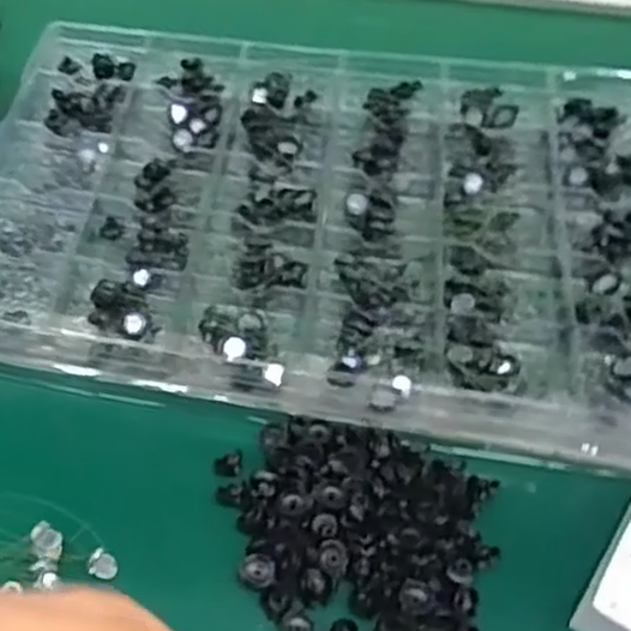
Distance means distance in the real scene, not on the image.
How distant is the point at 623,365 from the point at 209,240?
0.242 meters

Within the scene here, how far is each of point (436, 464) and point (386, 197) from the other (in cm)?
19.3

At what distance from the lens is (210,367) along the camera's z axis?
1.519 ft

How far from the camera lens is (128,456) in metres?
0.445

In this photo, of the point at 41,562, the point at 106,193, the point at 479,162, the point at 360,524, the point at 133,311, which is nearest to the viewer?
the point at 41,562

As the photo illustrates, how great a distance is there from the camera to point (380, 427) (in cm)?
45.9

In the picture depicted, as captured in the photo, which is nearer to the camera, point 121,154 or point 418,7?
point 121,154

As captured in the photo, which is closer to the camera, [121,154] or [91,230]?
[91,230]

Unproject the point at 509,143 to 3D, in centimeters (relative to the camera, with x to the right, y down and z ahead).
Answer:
(12.3, -11.0, 62.5)

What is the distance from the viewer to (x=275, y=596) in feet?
1.259

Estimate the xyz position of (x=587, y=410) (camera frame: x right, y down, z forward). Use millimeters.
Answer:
(138, 54, 471)

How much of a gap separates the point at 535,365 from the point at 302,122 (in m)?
0.245

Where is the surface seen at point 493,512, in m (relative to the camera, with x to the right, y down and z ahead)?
(0.092, 0.107, 0.457)

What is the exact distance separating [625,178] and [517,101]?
0.095m

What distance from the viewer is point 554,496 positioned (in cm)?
45.6

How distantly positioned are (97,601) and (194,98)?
0.444 meters

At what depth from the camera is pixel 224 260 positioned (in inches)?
20.46

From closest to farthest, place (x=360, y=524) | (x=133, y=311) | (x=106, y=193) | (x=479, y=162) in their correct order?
(x=360, y=524)
(x=133, y=311)
(x=106, y=193)
(x=479, y=162)

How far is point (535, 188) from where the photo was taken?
1.948ft

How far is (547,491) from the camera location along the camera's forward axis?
1.502 ft

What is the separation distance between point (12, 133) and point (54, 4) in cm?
24.7

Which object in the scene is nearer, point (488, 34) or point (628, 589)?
point (628, 589)

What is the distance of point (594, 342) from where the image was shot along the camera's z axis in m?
0.506
